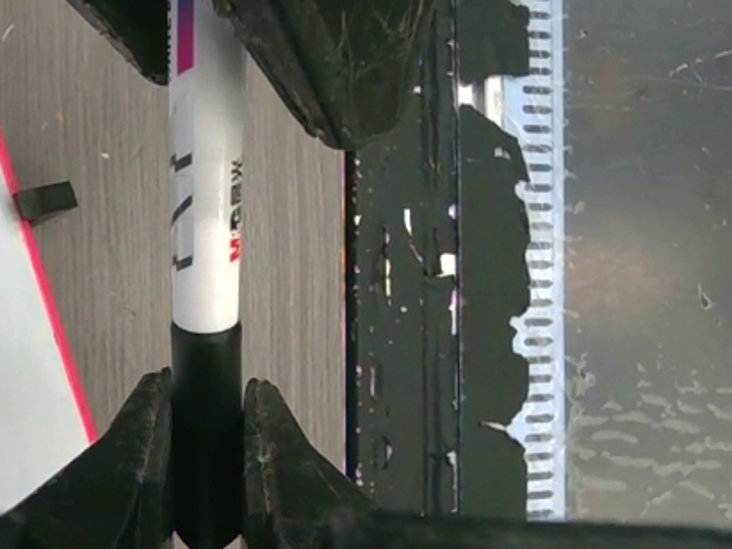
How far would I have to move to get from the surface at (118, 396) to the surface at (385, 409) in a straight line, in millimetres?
about 147 millimetres
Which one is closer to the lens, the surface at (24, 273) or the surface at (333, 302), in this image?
the surface at (24, 273)
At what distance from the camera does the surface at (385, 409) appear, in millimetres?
about 432 millimetres
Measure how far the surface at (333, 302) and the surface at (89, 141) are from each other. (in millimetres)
about 154 millimetres
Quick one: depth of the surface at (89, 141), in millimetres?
about 374 millimetres
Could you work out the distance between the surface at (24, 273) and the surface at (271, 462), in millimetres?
about 276 millimetres
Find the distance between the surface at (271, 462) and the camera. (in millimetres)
about 97 millimetres
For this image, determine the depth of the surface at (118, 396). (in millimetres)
about 377 millimetres
